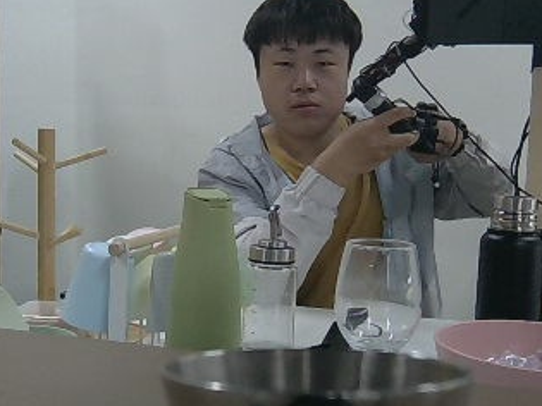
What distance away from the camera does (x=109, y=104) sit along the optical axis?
8.905 ft

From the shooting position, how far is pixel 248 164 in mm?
1470

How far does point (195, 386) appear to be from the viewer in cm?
13.2

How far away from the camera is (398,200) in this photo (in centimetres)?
141.9

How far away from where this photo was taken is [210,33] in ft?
8.59

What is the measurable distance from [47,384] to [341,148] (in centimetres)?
75.6

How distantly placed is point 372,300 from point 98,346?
0.24 meters

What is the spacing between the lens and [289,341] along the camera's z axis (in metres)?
0.90

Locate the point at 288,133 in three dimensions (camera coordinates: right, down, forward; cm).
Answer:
(3.0, -12.2, 141.2)

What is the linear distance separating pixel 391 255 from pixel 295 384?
21.03 inches

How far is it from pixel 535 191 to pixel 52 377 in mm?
801

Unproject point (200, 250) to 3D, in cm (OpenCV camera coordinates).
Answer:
(-6.4, 4.3, 72.0)

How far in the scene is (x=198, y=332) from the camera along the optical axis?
72.5cm

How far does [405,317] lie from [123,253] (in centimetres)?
29.5

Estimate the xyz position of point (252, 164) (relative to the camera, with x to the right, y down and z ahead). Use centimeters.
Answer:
(-3.5, -7.1, 146.8)

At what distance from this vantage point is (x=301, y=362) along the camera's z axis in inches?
6.78

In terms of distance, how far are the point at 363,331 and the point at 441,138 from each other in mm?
621

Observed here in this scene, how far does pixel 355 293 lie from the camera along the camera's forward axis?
0.70 m
